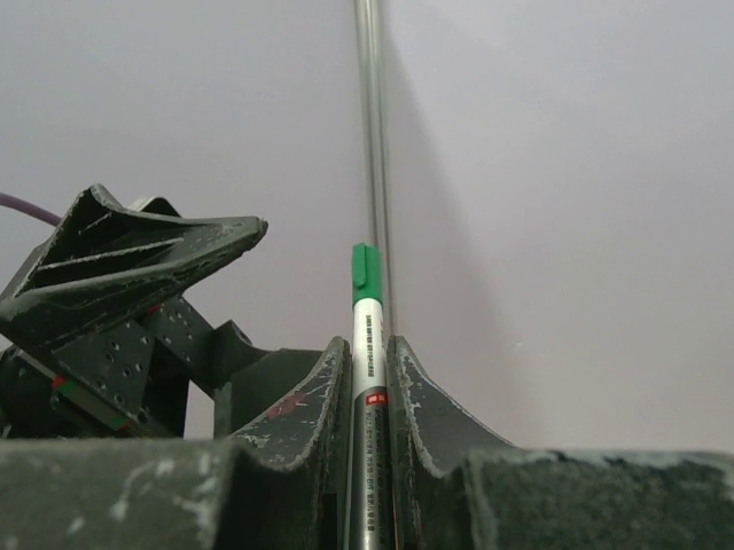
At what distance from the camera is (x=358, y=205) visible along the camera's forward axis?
0.908 m

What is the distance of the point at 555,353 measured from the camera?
732 mm

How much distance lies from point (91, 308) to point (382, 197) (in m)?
0.780

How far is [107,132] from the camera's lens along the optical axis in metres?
0.661

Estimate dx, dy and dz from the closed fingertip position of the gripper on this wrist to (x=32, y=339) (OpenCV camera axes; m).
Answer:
(-0.111, 0.000, 0.016)

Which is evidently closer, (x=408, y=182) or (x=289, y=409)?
(x=289, y=409)

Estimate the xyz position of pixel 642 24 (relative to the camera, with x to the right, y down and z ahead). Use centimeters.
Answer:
(35.1, -31.9, 61.3)

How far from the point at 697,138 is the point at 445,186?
1.213 ft

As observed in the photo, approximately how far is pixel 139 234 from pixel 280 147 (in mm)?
624

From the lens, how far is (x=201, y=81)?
712 millimetres

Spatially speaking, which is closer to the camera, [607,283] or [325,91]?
[607,283]

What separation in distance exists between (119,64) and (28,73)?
0.344 feet

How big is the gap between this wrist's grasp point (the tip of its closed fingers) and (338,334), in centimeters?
73.0

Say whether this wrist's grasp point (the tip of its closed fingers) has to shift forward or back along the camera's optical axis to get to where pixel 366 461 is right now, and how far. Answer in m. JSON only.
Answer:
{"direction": "back", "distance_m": 0.036}

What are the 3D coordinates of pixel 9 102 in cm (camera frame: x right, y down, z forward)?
(-41.8, -20.2, 59.2)

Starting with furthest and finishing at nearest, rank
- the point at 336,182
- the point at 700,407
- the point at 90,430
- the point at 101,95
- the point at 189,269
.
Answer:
1. the point at 336,182
2. the point at 101,95
3. the point at 700,407
4. the point at 90,430
5. the point at 189,269

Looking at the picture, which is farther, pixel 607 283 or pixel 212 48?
pixel 212 48

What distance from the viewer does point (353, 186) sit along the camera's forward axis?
0.902 m

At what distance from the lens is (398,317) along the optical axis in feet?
3.074

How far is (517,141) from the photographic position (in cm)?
74.1

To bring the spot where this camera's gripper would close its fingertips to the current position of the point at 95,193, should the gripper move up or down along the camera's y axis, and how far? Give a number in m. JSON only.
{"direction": "up", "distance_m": 0.057}

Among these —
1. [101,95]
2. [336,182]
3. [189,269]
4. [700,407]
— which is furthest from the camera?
[336,182]

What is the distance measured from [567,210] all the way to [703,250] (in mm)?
180

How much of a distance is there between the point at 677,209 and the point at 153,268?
2.104 feet

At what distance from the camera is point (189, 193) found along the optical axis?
2.287 ft

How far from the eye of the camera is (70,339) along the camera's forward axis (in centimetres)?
17.0

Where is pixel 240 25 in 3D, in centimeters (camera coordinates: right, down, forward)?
(-19.0, -37.5, 75.2)
